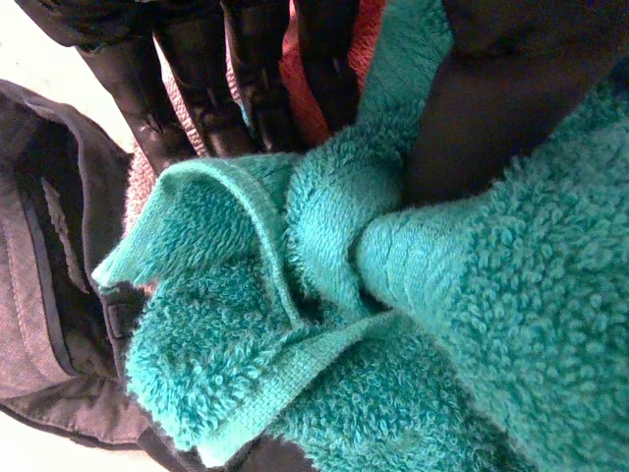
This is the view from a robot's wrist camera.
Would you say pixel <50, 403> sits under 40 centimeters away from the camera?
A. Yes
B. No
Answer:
A
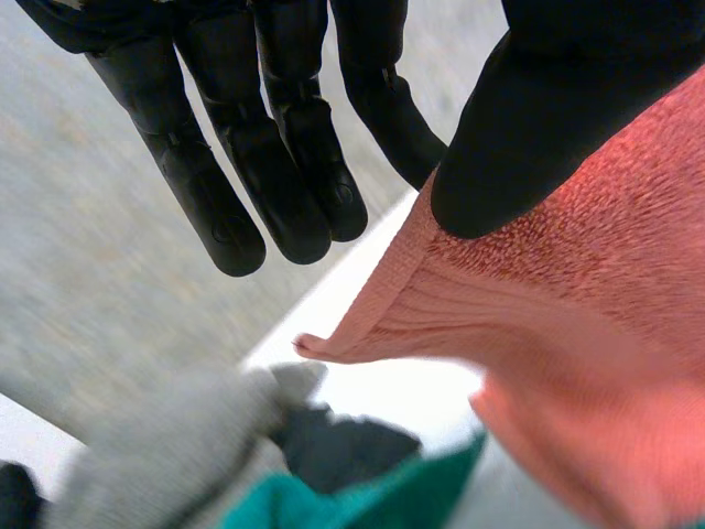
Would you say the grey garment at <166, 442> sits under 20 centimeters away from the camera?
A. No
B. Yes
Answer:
A
